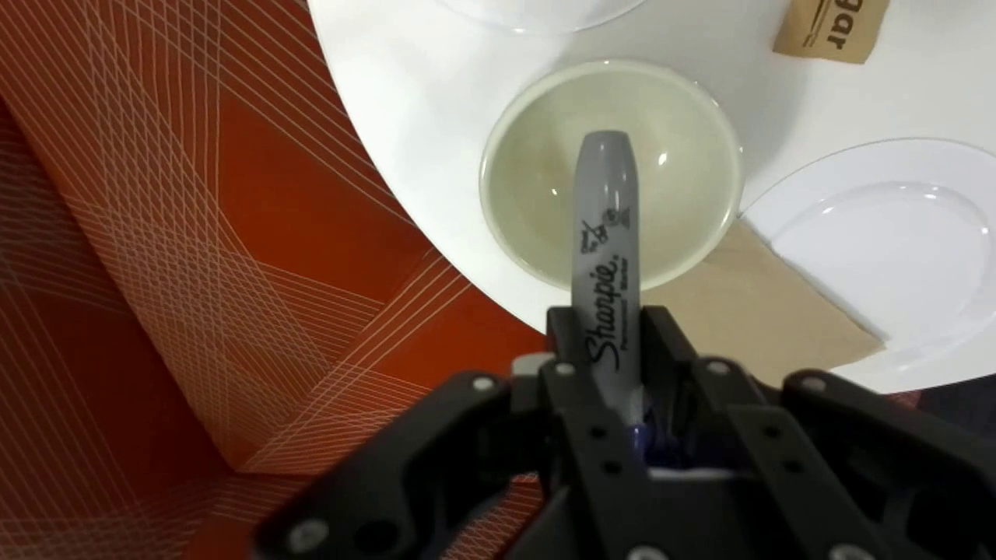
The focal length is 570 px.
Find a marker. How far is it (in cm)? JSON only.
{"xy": [607, 210], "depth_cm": 16.6}
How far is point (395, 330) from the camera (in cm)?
76.8
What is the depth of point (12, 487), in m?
0.65
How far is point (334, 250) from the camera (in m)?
0.70
